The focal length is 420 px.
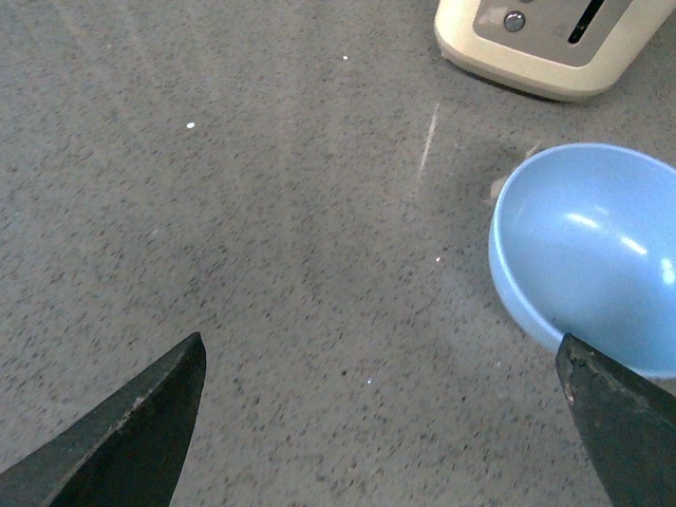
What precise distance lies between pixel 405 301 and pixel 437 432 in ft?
0.25

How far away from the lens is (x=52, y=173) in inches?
11.54

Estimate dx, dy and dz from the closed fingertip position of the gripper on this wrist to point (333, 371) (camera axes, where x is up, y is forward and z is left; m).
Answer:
(-0.042, 0.137, 0.011)

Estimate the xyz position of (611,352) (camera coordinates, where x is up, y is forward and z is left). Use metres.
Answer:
(-0.053, 0.241, -0.158)

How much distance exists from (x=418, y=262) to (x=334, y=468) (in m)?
0.13

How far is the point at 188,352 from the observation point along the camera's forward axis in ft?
0.30

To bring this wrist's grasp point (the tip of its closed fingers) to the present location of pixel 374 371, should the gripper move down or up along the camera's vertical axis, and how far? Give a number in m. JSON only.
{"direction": "down", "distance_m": 0.042}

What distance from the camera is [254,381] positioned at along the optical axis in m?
0.23

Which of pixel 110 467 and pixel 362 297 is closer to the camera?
pixel 110 467

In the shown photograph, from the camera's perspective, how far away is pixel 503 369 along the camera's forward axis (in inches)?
9.56

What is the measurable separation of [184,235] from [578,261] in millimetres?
258

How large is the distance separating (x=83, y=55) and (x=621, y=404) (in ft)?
1.41

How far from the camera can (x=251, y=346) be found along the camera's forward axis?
0.24m

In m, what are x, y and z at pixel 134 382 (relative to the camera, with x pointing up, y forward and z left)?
(-0.024, 0.080, 0.039)

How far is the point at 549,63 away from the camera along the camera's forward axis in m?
0.30

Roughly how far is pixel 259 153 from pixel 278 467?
0.688 feet

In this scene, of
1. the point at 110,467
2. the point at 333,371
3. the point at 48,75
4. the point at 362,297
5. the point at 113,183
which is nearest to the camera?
the point at 110,467

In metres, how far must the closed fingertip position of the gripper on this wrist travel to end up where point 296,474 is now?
0.15

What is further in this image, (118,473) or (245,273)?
(245,273)

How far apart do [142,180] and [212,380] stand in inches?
6.04

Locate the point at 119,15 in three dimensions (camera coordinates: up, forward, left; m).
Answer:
(0.221, 0.377, 0.197)

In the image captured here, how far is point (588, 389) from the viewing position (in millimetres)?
88

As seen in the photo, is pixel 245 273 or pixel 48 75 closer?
pixel 245 273

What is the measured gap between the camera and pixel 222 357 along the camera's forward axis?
240 mm

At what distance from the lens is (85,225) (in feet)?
0.90

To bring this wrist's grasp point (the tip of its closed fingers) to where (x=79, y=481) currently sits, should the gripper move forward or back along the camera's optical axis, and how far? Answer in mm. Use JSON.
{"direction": "back", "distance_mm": 42}

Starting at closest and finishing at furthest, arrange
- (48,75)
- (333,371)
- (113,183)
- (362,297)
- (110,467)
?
(110,467) < (333,371) < (362,297) < (113,183) < (48,75)
